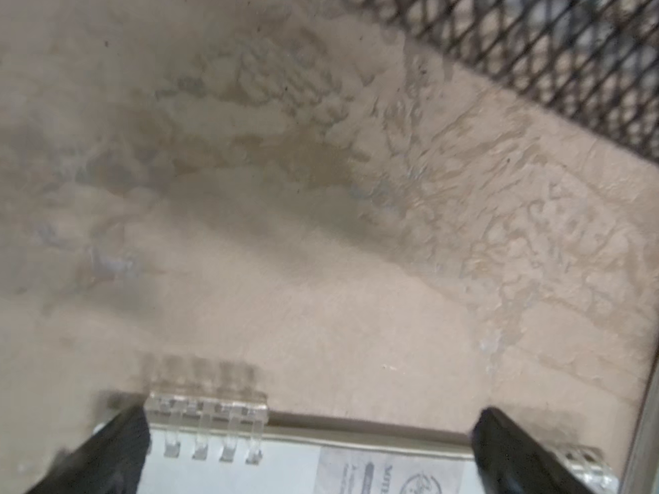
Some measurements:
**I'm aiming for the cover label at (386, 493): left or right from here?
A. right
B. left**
A. right

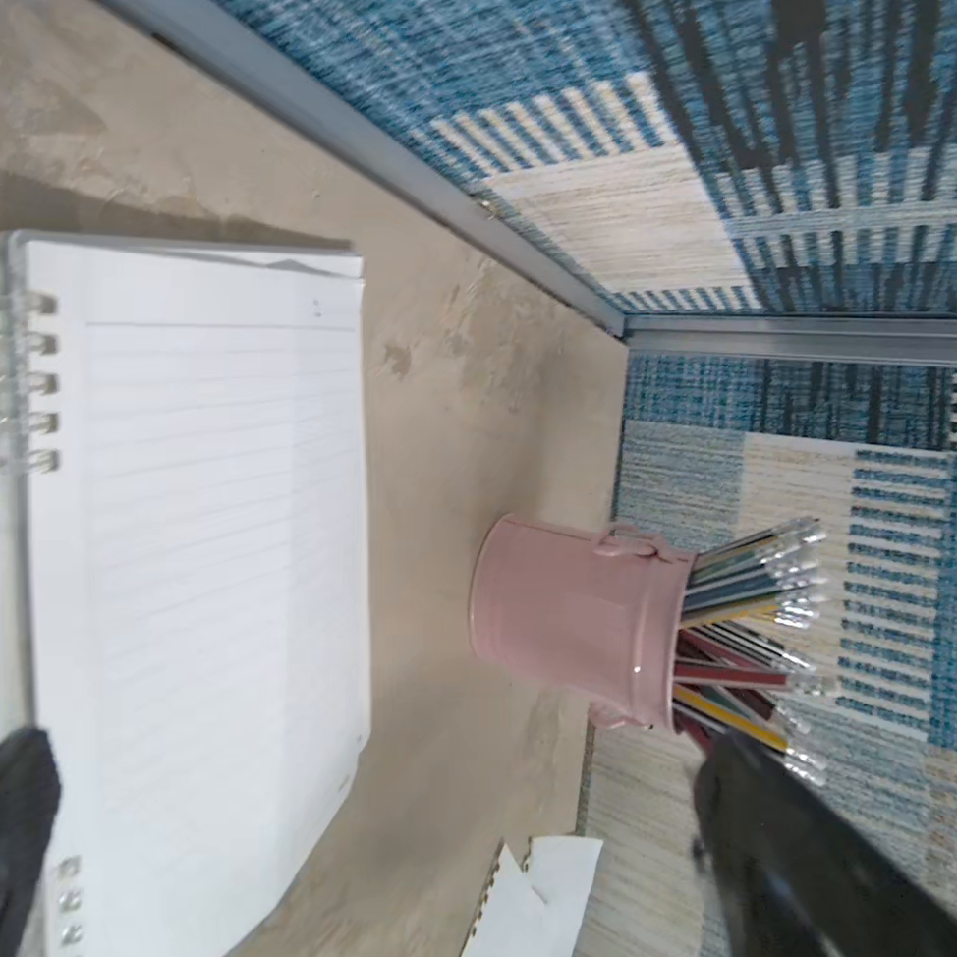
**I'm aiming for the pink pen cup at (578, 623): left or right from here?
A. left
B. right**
B. right

